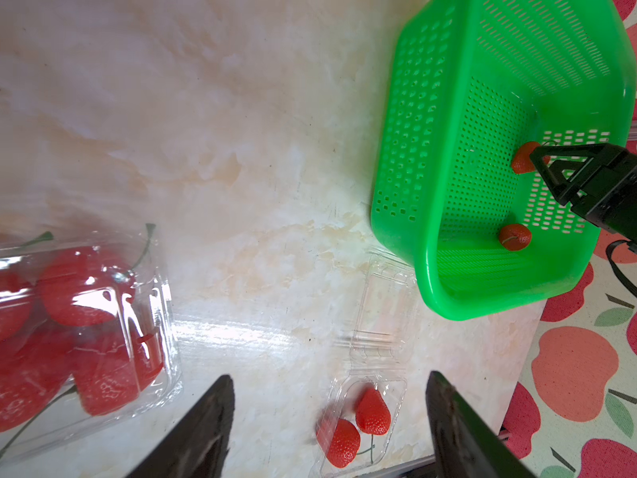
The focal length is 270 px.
What distance is there between the surface at (86, 463) and the surface at (389, 122) (centimetres)? Format: JSON

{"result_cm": 32.4}

which one is more distant the surface at (68, 316) or the surface at (86, 463)
Format: JSON

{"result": "surface at (86, 463)"}

Guess how far the surface at (389, 122) is from the lens. Measure in centimetres. Format: JSON

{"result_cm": 23.7}

